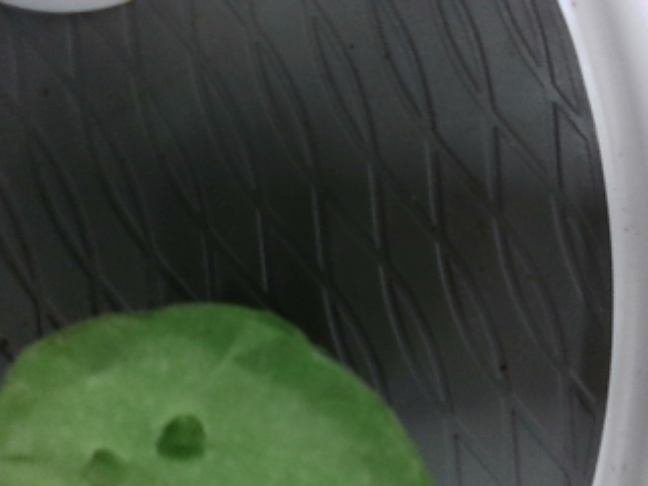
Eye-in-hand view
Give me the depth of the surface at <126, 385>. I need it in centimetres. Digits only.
6.4
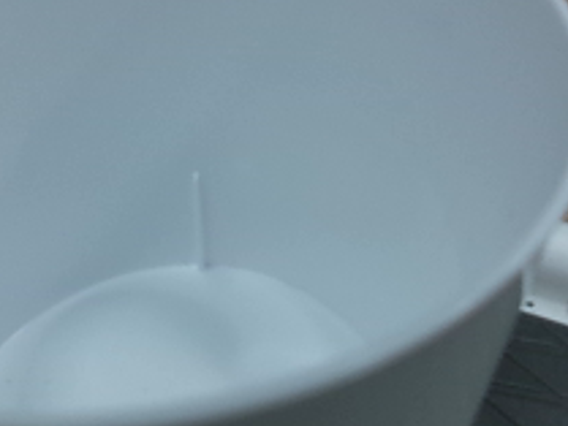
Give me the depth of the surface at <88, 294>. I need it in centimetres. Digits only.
12.9
